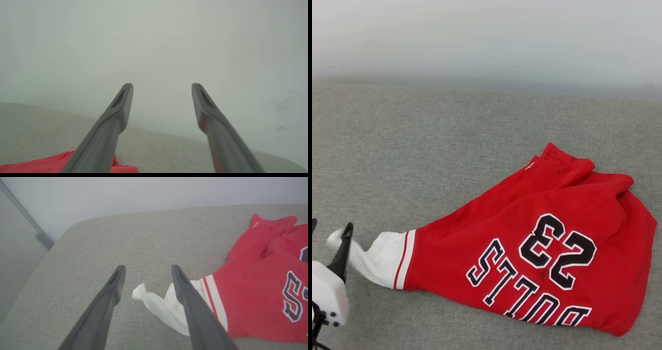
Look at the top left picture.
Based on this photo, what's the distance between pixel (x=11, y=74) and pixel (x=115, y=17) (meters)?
about 0.661m

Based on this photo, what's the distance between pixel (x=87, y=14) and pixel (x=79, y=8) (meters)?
about 0.044m

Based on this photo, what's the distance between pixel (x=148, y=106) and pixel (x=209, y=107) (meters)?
about 0.560m

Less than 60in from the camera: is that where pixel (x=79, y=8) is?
yep

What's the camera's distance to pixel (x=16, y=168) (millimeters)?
about 278mm

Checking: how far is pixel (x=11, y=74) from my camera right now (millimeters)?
about 778mm

